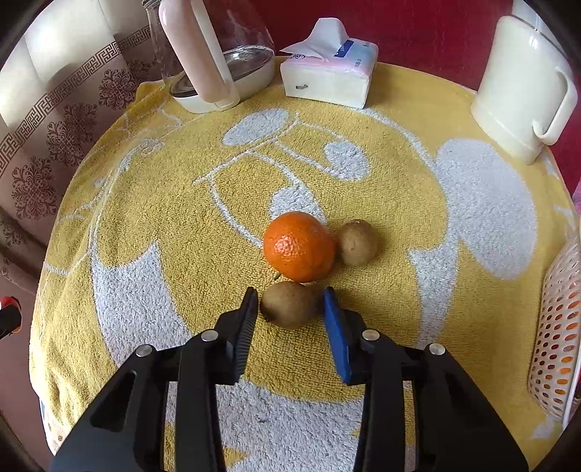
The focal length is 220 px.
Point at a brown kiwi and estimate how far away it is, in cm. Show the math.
Pixel: (287, 306)
Edge pixels: (261, 296), (317, 314)
Apparent size = sqrt((317 - 261)^2 + (314 - 296)^2) = 59 px
Real size ≈ 3.1 cm
Distance from the camera = focal length * real size / apparent size = 220 * 3.1 / 59 = 11.6 cm
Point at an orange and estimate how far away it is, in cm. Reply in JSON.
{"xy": [298, 247], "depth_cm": 10.6}
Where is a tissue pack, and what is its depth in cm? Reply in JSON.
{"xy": [326, 76], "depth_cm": 17.7}
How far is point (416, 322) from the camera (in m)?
0.110
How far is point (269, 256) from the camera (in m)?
0.114
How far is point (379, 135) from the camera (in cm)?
17.3
